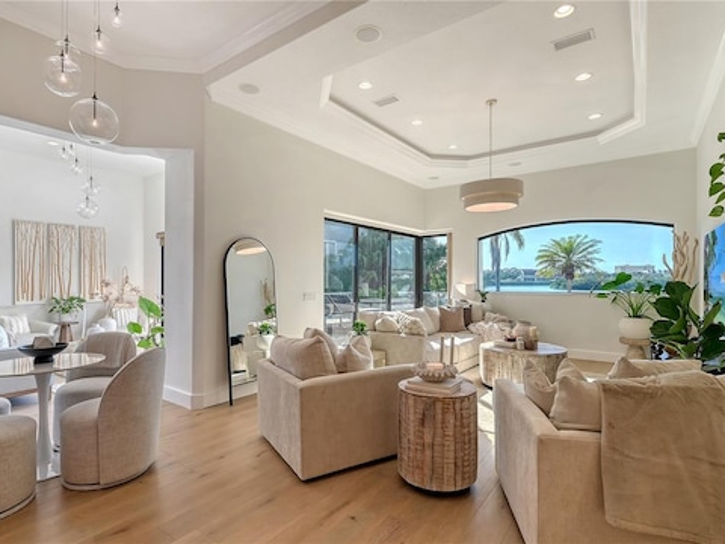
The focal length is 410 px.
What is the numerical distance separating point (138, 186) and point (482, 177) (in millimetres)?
6722

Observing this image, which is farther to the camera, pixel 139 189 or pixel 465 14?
pixel 139 189

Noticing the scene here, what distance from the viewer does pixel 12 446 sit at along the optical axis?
2253mm

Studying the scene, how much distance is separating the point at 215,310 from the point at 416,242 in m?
5.35

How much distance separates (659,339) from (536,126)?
3515mm

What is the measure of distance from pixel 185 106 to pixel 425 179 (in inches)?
194

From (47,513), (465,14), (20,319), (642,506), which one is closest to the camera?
(642,506)

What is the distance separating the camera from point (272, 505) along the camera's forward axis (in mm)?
2439

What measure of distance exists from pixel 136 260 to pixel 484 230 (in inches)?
273

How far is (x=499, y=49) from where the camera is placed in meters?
3.79

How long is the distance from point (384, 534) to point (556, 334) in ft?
20.1

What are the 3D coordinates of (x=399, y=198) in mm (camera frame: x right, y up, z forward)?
(669, 1370, 7696)

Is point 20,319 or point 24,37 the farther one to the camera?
point 20,319

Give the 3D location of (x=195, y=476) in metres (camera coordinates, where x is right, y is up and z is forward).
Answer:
(-1.15, -1.41, 2.76)

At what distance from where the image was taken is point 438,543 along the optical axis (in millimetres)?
2134

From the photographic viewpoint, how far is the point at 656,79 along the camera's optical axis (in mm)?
4214

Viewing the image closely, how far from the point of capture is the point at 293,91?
4.22 meters

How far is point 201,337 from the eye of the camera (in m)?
4.17

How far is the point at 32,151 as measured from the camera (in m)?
6.47

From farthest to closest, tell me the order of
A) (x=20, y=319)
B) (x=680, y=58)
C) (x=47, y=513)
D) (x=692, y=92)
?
(x=20, y=319) > (x=692, y=92) > (x=680, y=58) > (x=47, y=513)

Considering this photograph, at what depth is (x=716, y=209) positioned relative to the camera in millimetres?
2578

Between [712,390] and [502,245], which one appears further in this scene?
[502,245]

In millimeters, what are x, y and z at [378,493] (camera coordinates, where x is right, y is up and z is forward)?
(93, -1399, 2599)
